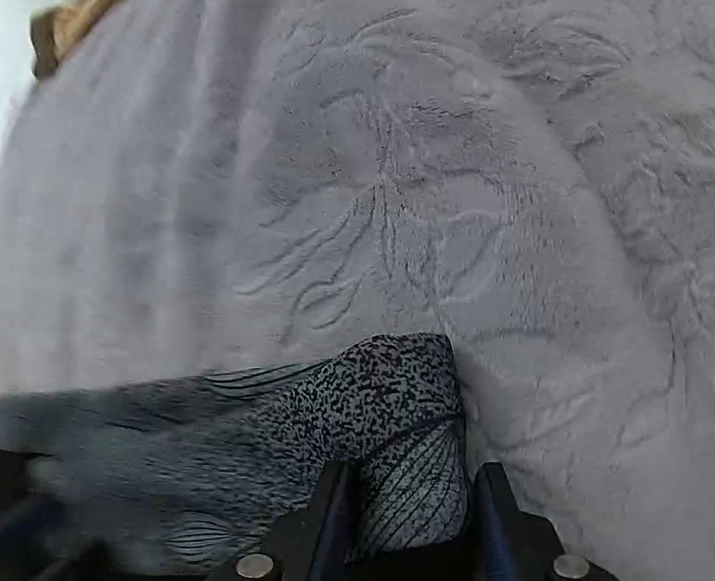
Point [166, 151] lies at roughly 0.226m from the camera.
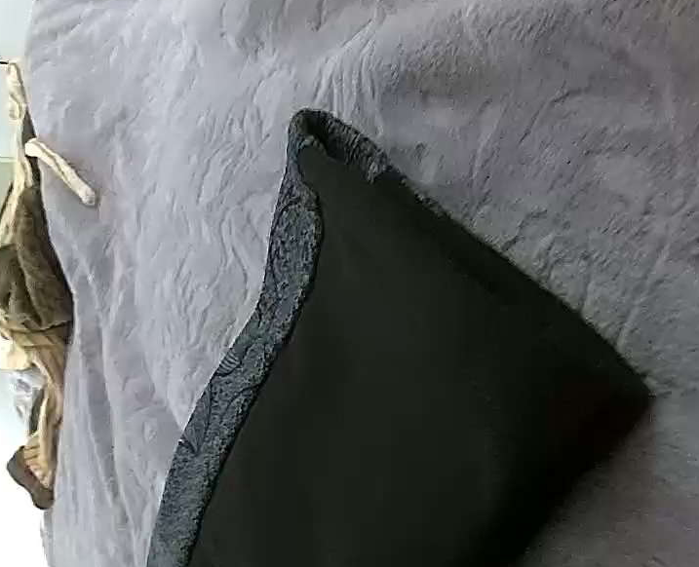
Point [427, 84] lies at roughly 0.175m from the camera.
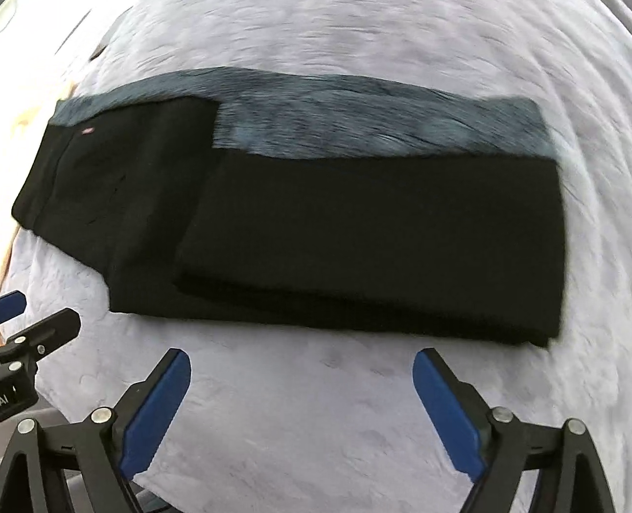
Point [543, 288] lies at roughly 0.147m from the camera.
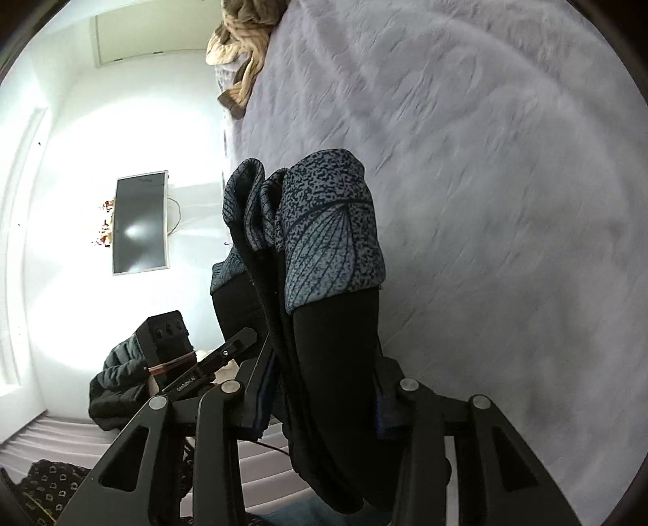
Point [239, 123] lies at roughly 0.576m from the camera.
